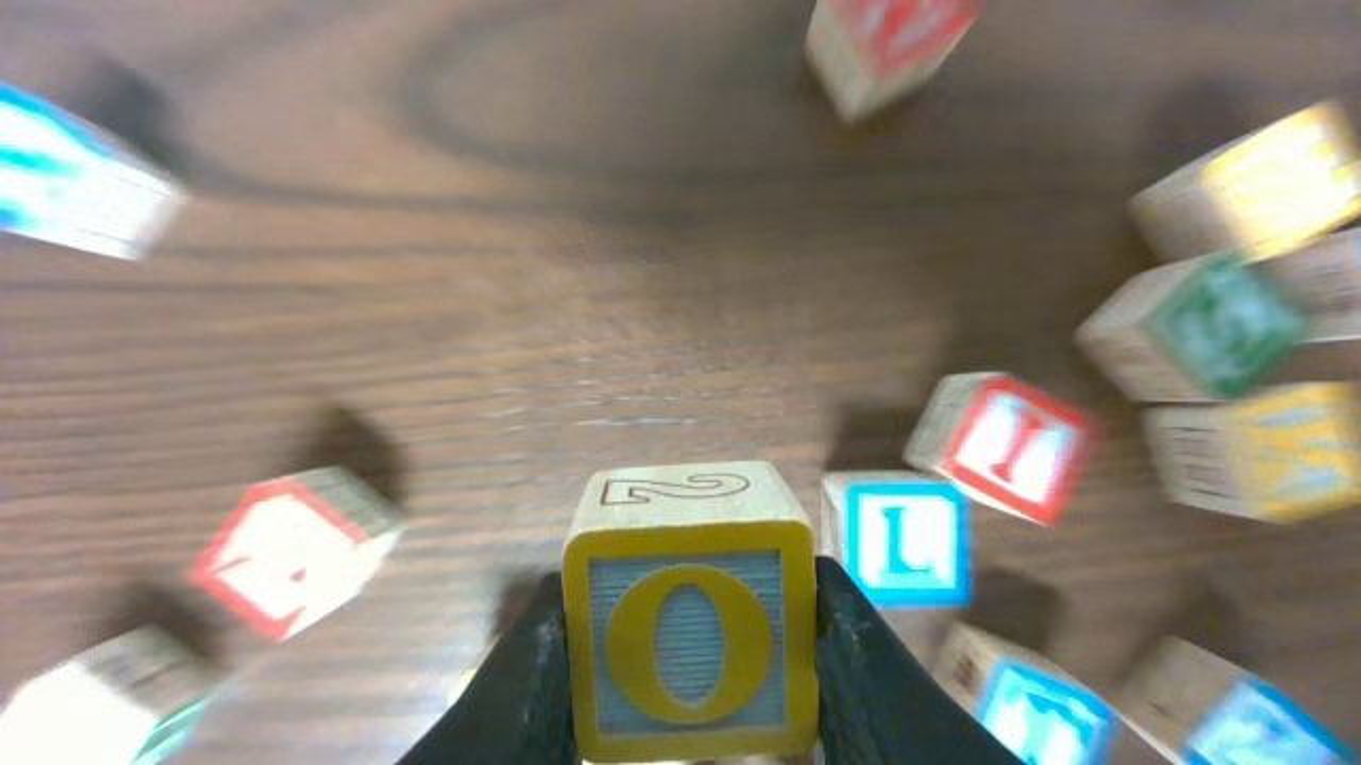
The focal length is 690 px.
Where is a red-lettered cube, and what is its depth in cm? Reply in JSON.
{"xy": [1000, 436], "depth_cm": 17.8}
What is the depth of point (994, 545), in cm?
20.9
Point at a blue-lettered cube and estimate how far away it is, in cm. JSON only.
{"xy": [896, 513], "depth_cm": 17.8}
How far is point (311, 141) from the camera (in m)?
0.213
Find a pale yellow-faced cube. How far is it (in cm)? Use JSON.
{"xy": [1259, 455], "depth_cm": 17.9}
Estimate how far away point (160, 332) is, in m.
0.211
